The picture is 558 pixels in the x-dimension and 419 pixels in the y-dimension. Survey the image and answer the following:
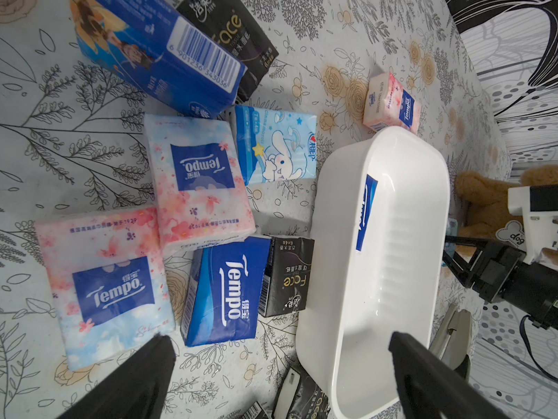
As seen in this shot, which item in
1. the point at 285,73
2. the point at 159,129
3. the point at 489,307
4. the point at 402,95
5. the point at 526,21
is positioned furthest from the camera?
the point at 489,307

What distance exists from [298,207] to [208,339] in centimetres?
12.9

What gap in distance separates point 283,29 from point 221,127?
0.380 ft

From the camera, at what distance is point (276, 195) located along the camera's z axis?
8.43 inches

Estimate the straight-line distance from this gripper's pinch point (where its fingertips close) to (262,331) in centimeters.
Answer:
13.4

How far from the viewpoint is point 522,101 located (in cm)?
49.2

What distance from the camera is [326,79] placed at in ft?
0.781

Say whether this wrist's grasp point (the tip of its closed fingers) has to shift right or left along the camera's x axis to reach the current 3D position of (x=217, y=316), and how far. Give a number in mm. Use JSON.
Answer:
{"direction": "left", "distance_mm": 40}

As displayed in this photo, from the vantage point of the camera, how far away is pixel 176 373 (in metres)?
0.175

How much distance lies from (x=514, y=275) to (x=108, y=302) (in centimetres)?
40.4

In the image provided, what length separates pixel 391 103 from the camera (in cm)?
25.4

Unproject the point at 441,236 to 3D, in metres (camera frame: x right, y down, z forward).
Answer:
(0.184, 0.028, 0.268)

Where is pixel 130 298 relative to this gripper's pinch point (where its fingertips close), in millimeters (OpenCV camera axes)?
(-80, -5, 33)

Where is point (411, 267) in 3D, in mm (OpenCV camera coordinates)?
(161, 66, 288)

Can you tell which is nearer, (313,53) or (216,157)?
(216,157)

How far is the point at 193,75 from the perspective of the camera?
4.73 inches

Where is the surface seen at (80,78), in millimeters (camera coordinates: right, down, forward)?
(-112, -70, 132)

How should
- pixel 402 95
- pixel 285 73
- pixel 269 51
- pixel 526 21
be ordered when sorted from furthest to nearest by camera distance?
pixel 526 21 → pixel 402 95 → pixel 285 73 → pixel 269 51

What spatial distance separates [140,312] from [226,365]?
4.06 inches

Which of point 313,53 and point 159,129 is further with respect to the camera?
point 313,53

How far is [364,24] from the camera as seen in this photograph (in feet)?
0.866

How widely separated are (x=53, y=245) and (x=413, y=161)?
0.308 metres

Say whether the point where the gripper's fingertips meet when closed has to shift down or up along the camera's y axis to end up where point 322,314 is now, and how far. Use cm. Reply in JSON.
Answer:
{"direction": "down", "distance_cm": 3.2}

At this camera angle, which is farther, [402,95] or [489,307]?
[489,307]

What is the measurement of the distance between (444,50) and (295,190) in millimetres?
358

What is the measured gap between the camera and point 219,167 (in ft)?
0.468

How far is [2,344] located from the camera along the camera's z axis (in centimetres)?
12.2
